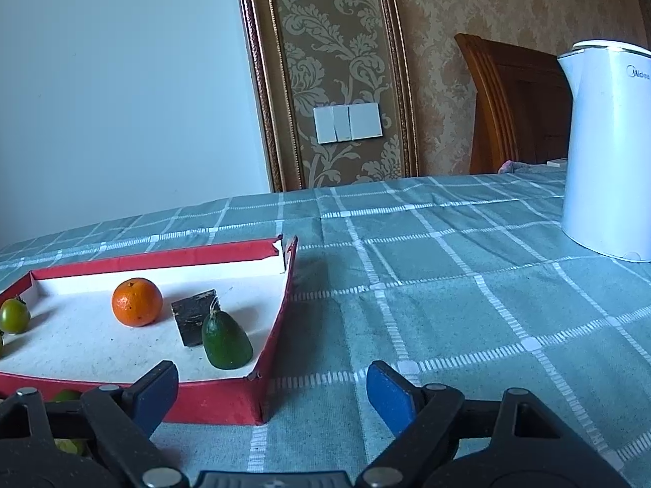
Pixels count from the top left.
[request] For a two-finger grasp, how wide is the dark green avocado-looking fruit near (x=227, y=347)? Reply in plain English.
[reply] Side to side, the width of the dark green avocado-looking fruit near (x=227, y=347) is about 3.8 centimetres.
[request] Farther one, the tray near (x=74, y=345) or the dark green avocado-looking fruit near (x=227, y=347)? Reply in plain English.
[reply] Comparing how far the tray near (x=74, y=345) and the dark green avocado-looking fruit near (x=227, y=347) are from the camera, the farther is the tray.
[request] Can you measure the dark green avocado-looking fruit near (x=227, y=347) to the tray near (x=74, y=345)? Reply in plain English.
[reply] The direct distance between the dark green avocado-looking fruit near (x=227, y=347) and the tray near (x=74, y=345) works out to 15.3 centimetres.
